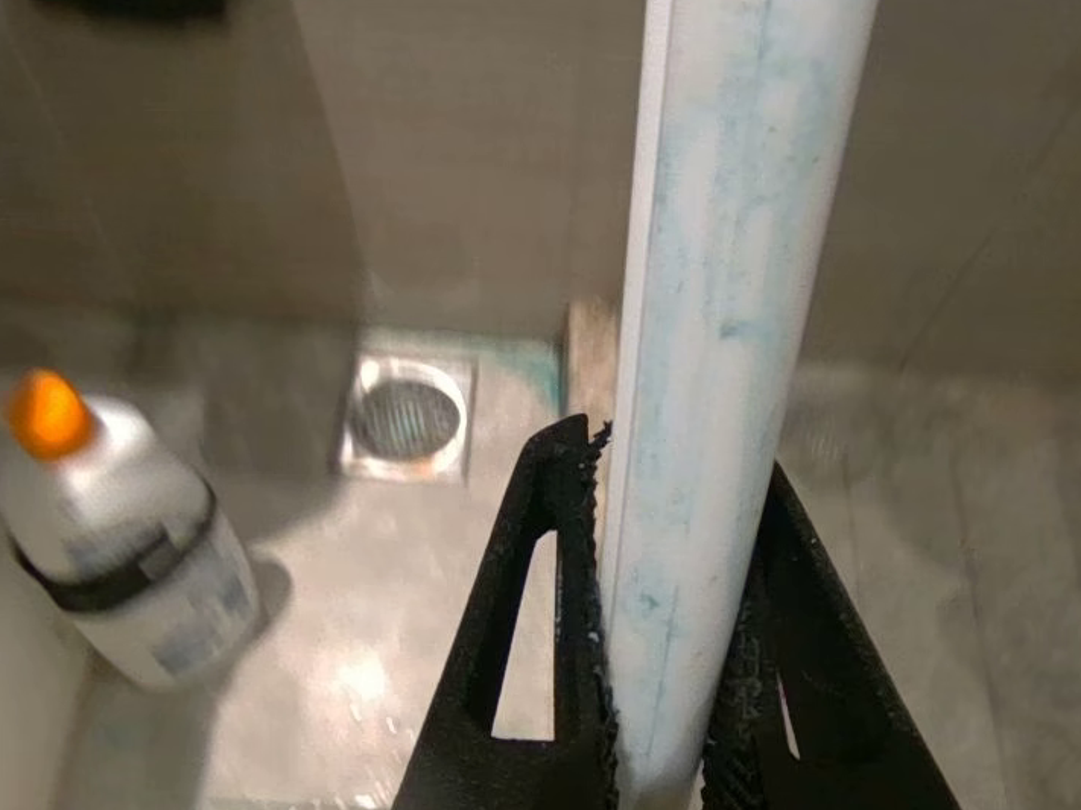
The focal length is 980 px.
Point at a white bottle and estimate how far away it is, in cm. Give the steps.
Pixel: (128, 547)
Edge pixels: (46, 589), (187, 465)
Size in the image = √((187 - 46)² + (589 - 465)²) = 188 px
Physical size ≈ 9.0 cm
Depth = focal length · physical size / size in the image = 980 · 9.0 / 188 = 46.9 cm
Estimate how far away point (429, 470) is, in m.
0.714
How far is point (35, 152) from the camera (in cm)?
60.4
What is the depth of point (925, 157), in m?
0.572
